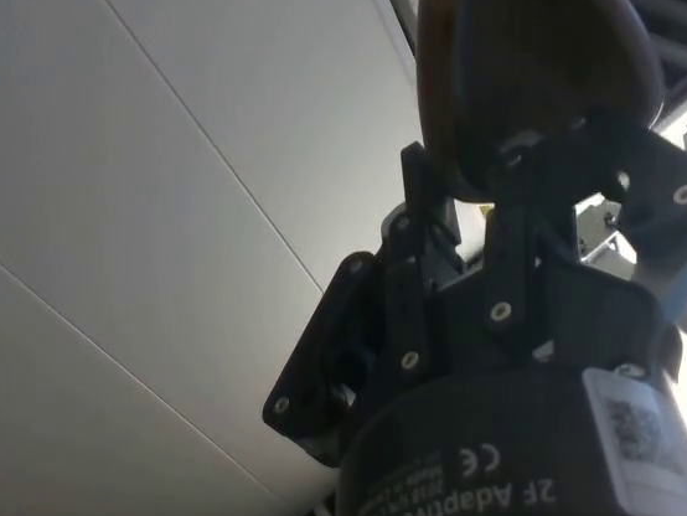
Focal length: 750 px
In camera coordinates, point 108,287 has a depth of five feet.
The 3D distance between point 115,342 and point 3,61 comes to two feet.
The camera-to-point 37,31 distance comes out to four feet.
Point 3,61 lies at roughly four feet from the camera.
